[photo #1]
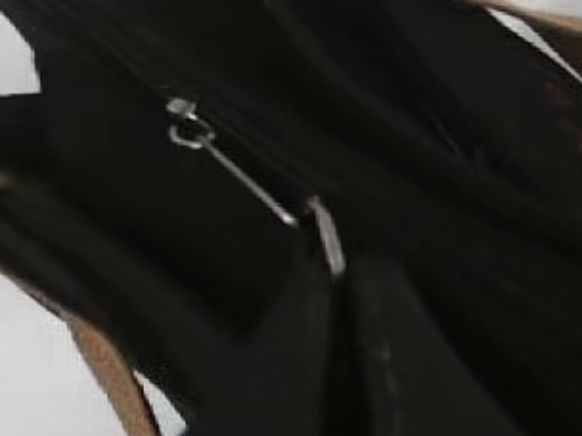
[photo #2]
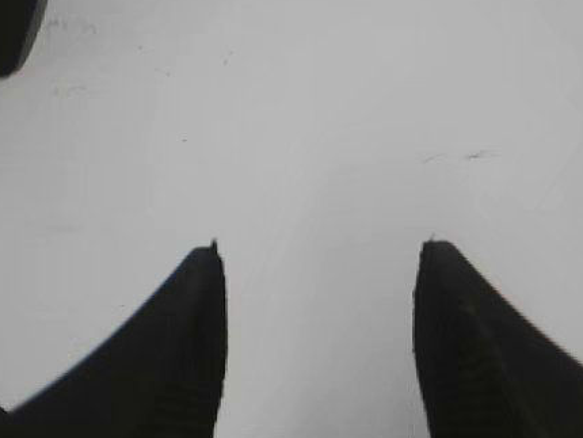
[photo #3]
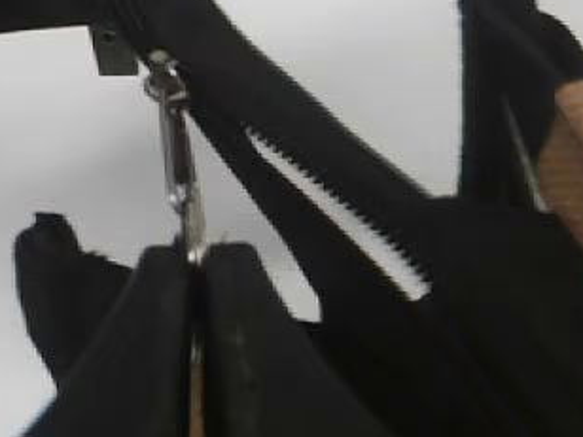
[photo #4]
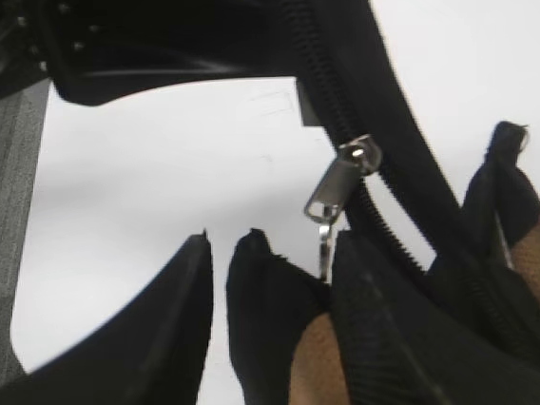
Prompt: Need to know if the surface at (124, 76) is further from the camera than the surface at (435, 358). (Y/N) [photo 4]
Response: Y

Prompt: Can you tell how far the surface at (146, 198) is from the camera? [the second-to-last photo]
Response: That's 36.6 centimetres.

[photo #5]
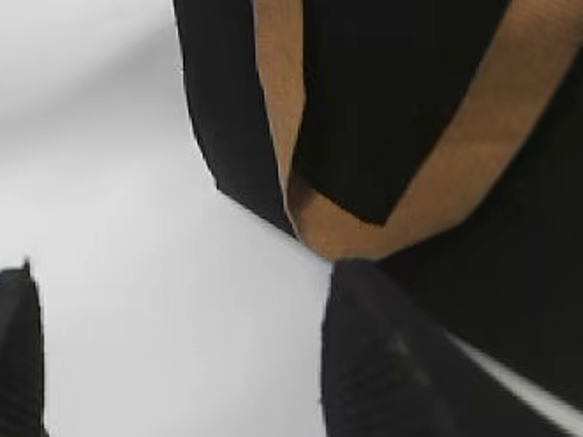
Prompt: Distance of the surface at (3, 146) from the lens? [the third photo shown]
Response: Somewhere near 39.7 centimetres.

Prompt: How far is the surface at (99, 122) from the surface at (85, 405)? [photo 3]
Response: Roughly 31.9 centimetres in a straight line.

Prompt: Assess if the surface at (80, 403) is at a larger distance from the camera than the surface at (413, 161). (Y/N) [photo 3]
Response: N

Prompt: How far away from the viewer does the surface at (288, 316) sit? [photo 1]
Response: That's 10.2 centimetres.

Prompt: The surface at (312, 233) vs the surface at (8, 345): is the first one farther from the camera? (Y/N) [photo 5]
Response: Y

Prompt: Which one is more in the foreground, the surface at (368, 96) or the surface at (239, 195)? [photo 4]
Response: The surface at (368, 96) is closer.

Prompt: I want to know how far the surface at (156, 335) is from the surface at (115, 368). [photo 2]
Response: It's about 0.8 centimetres.

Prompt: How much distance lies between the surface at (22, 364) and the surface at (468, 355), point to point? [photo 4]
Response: Just about 34.2 centimetres.

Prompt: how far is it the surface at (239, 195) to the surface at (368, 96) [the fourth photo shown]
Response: Approximately 27.5 centimetres.

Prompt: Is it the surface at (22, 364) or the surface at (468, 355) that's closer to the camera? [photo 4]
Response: Looks like the surface at (468, 355).

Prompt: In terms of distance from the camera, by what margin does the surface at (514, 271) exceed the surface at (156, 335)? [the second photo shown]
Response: The surface at (514, 271) is 26.4 centimetres farther back.

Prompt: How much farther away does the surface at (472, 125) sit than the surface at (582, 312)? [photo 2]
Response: The gap is 5.7 centimetres.

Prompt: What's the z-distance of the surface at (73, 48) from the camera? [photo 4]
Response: Somewhere near 12.7 centimetres.

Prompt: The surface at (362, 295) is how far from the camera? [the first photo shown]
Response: I'd say 10.7 centimetres.

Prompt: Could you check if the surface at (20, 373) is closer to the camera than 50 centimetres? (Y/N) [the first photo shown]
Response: Y

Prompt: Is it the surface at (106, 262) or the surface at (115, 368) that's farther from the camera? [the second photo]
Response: The farther one is the surface at (106, 262).

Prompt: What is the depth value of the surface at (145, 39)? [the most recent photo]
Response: The camera is 58.7 centimetres from the surface at (145, 39).

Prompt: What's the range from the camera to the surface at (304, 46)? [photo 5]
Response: Estimated at 34.4 centimetres.

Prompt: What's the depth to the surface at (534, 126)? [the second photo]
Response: Around 39.8 centimetres.

